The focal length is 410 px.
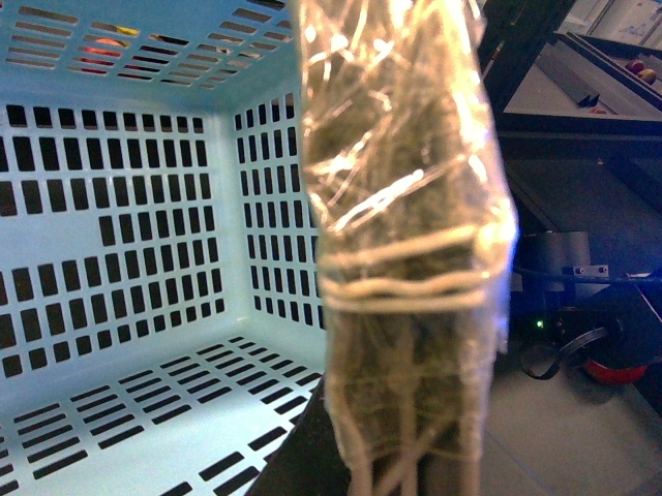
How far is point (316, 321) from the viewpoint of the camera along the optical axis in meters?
0.307

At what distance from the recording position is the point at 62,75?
0.819 ft

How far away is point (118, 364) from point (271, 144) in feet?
0.647

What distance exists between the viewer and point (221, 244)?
0.350 m

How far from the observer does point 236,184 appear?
1.111 ft

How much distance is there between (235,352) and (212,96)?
0.195 m

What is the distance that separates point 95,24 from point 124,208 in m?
0.133

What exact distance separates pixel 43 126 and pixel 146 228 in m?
0.091

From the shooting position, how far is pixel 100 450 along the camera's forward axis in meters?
0.232

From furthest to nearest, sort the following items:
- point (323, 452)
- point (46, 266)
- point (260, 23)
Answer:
point (46, 266)
point (260, 23)
point (323, 452)

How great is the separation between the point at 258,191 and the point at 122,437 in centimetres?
18.8

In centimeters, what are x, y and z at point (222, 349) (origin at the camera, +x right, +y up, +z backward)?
(-8.6, -7.6, -32.7)

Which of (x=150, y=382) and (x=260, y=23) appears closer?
(x=260, y=23)

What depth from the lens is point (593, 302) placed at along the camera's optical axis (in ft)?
1.282

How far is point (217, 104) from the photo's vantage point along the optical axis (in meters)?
0.317

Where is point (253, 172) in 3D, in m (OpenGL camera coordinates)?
(-0.059, 0.063, -0.319)

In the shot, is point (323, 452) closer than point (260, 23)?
Yes

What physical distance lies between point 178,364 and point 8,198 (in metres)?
0.154

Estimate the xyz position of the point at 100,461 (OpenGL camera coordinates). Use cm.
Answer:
(-12.6, -11.4, -22.3)

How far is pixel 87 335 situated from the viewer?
294mm

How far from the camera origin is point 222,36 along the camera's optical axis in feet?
0.726

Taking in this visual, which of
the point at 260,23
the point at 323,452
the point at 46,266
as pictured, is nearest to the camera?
the point at 323,452

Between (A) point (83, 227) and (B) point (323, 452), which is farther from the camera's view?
(A) point (83, 227)
